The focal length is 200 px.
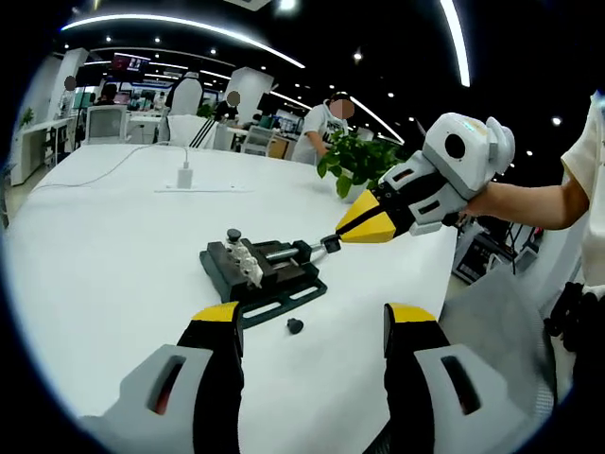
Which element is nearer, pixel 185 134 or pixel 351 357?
pixel 351 357

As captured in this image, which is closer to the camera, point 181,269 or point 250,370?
point 250,370

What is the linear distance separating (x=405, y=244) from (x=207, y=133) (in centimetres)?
117.1

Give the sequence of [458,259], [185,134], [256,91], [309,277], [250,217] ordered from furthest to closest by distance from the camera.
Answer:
[256,91], [458,259], [185,134], [250,217], [309,277]

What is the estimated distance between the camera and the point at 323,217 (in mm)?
585

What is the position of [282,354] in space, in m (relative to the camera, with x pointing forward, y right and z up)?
(0.173, -0.028, -0.139)

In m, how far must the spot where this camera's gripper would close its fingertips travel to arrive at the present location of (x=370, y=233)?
0.083

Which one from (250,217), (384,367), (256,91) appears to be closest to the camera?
(384,367)

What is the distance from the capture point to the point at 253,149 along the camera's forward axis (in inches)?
124.66

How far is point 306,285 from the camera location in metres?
0.283

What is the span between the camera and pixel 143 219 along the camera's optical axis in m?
0.268

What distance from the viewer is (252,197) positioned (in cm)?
54.3

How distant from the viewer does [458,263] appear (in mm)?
2193

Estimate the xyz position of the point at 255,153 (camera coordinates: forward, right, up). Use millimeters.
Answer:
(3240, -929, 1154)

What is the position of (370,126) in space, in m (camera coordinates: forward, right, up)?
(5.499, 1.866, 2.906)

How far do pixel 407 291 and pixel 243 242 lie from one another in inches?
12.83

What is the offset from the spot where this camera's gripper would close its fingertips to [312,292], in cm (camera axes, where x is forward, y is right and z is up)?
(15.8, 0.1, -4.4)

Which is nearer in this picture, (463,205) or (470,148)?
(470,148)

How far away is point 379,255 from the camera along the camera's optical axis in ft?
1.537

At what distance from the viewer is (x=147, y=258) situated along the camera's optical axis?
0.207 meters

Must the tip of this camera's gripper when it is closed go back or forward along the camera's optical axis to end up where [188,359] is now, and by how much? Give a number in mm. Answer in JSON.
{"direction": "back", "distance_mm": 64}

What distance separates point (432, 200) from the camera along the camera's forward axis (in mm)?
164

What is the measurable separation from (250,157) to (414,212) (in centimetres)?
108.3

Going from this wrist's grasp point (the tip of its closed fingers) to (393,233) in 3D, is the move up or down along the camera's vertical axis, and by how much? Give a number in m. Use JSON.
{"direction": "up", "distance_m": 0.048}

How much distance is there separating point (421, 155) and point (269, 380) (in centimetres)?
27.6

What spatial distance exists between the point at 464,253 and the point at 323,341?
114.29 inches

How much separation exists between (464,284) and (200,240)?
302.7cm
